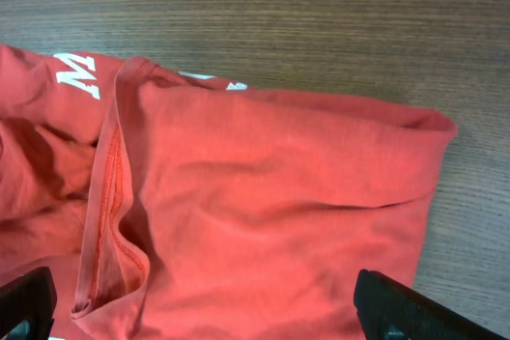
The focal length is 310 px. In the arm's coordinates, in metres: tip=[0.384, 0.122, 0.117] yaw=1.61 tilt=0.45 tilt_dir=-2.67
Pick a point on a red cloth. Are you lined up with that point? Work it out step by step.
Red cloth: pixel (207, 200)
Going straight down, the gripper lands at: (245, 219)
Error right in the picture ≈ -0.026 m
Error up in the picture ≈ 0.011 m
Picture right, in the arm's axes = (cos(yaw), sin(yaw)) = (cos(1.61), sin(1.61)) = (-0.039, 0.999)
Picture up, in the arm's axes = (-sin(yaw), cos(yaw)) = (-0.999, -0.039)
Move = error right * picture right + error up * picture up = -0.026 * (-0.039, 0.999) + 0.011 * (-0.999, -0.039) = (-0.010, -0.026) m
Target = tip + move = (0.384, 0.122) + (-0.010, -0.026) = (0.374, 0.096) m
Length of the move = sqrt((-0.010)^2 + (-0.026)^2) = 0.028 m
Lined up (within 0.02 m)? 0.028 >= 0.02, so no
